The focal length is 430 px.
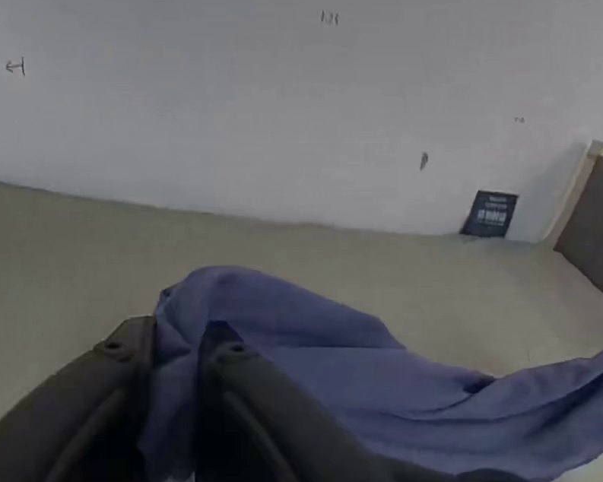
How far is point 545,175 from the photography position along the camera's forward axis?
1.226 m

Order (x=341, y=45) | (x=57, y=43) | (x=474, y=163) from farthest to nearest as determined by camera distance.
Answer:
(x=474, y=163) > (x=341, y=45) > (x=57, y=43)

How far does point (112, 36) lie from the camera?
2.323ft

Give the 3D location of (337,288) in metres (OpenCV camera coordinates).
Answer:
(0.074, 0.095, 0.870)

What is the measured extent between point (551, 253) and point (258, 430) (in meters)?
1.422

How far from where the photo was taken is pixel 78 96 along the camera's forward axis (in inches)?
29.92

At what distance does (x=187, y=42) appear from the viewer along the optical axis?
2.482ft

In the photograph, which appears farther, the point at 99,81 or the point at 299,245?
the point at 299,245

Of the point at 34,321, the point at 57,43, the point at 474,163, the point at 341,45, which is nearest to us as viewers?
the point at 34,321

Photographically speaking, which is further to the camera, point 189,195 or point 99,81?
point 189,195

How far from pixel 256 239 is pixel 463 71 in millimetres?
626

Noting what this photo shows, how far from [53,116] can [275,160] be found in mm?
501

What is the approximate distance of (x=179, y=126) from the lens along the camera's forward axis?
855 mm

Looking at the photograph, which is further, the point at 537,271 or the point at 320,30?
the point at 537,271

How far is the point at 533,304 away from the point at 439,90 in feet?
1.838

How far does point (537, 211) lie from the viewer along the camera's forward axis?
1.301 m

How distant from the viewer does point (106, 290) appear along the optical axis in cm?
66.8

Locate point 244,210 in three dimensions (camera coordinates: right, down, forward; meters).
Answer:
(-0.134, -0.072, 1.016)

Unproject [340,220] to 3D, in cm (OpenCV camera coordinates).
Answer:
(9.9, -4.9, 110.5)

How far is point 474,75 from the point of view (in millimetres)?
970

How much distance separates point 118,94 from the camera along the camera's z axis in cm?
78.0

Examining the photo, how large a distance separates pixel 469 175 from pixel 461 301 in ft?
1.234

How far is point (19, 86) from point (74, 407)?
90.0cm
